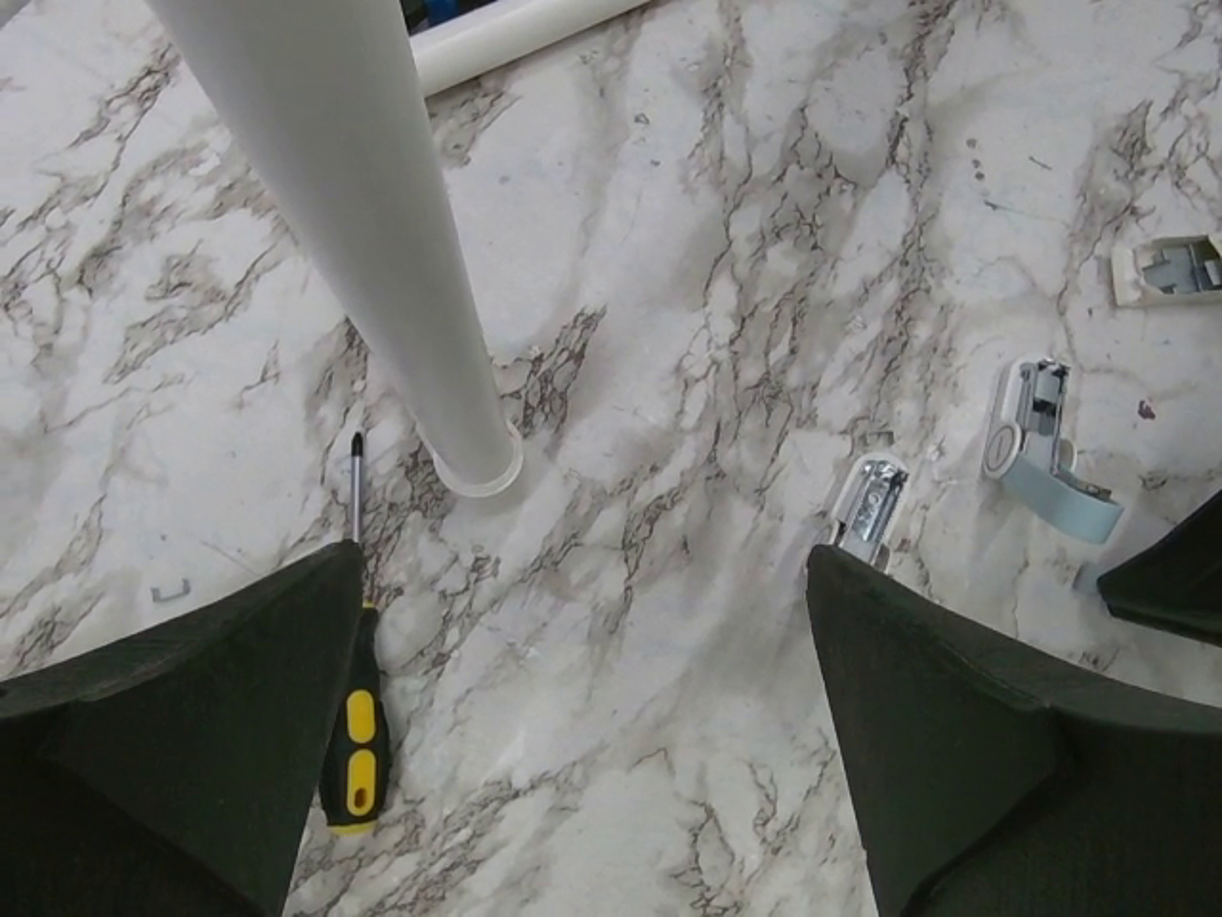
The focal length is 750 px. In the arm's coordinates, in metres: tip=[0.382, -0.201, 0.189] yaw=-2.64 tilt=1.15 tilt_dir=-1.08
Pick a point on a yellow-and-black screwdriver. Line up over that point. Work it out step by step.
Yellow-and-black screwdriver: at (354, 782)
Going straight down, the gripper lands at: (588, 626)
Gap right in the image ≈ -0.085 m
Gap up in the image ≈ -0.058 m
Image right, in the arm's axes = (cos(yaw), sin(yaw)) = (cos(-2.64), sin(-2.64)) = (-0.877, -0.481)
Image up, in the arm's axes = (-sin(yaw), cos(yaw)) = (0.481, -0.877)
Move = gap right × image right + gap up × image up = -0.085 × (-0.877, -0.481) + (-0.058) × (0.481, -0.877) = (0.047, 0.092) m
New position = tip + move = (0.382, -0.201) + (0.047, 0.092) = (0.429, -0.109) m
Distance to move = √(0.047² + 0.092²) = 0.103 m
Lined up before the move (within 0.02 m)? 0.103 ≥ 0.02, so no
